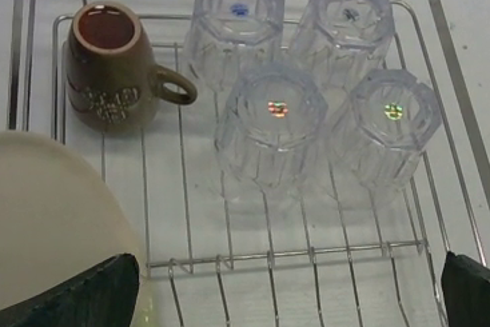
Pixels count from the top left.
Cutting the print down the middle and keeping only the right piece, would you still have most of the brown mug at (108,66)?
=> no
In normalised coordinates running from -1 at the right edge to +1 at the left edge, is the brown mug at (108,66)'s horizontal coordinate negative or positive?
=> positive
